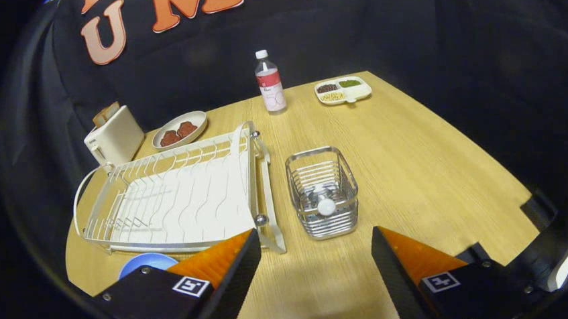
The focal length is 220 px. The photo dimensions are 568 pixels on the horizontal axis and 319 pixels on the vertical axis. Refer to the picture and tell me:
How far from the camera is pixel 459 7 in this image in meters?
0.393

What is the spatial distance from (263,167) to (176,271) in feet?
1.042

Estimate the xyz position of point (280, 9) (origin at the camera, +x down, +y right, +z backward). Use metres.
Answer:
(-0.558, -0.031, -0.556)

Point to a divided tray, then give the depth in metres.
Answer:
(343,89), 0.559 metres

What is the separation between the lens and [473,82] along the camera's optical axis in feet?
1.777

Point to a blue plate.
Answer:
(145, 262)

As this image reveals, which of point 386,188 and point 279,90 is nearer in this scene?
point 386,188

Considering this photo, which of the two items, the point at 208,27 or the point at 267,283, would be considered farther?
the point at 208,27

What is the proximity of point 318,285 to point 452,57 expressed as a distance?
0.955 meters

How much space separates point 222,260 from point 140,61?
873 millimetres

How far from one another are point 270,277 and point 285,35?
0.752 m

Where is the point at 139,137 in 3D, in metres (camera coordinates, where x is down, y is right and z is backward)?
(-0.077, -0.512, -0.645)

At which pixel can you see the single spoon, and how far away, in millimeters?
(325, 205), 239 millimeters

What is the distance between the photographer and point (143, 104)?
750 mm

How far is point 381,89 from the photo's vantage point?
1.789ft

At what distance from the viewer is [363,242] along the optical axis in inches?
9.54

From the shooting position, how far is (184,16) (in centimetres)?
53.0

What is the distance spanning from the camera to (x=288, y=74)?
73.0 centimetres

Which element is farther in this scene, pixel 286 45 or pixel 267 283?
pixel 286 45

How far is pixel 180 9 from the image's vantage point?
19.92 inches
